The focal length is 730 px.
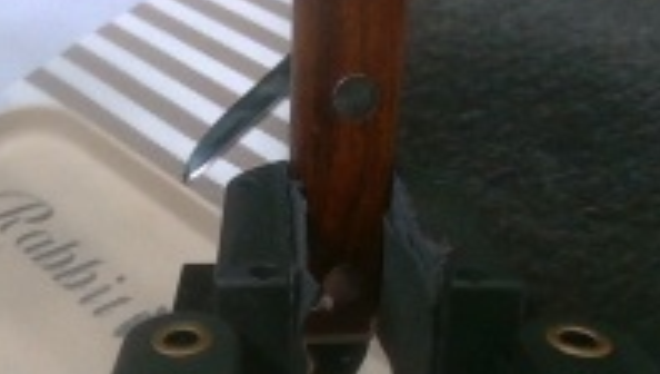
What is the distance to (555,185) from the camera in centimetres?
28.1

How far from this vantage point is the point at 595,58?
325 mm

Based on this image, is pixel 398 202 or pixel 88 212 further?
pixel 88 212

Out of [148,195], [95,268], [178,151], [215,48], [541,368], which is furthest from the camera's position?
[215,48]

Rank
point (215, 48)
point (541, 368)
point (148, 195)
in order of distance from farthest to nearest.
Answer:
point (215, 48), point (148, 195), point (541, 368)

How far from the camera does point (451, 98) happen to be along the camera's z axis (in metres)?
0.31

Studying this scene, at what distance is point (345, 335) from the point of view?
0.298ft

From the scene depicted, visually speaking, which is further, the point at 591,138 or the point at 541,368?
the point at 591,138

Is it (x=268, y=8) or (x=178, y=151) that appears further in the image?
(x=268, y=8)

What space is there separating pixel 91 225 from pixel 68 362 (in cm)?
5.9

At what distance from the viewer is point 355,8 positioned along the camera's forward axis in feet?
0.25

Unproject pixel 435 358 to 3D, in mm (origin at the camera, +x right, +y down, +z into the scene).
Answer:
(11, 18, 75)

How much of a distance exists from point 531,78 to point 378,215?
0.821 ft

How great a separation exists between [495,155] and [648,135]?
0.201 ft

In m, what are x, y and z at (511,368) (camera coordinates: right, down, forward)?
(0.018, 0.018, 0.072)

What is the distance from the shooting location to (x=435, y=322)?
73mm

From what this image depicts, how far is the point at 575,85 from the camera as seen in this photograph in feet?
1.04

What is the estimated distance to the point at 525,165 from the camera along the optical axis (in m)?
0.29

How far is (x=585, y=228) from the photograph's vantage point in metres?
0.27

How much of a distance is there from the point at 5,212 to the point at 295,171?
233 millimetres

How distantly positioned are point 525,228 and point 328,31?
204 millimetres

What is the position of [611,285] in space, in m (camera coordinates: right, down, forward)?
(0.092, 0.033, 0.248)

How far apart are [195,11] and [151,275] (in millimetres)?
168
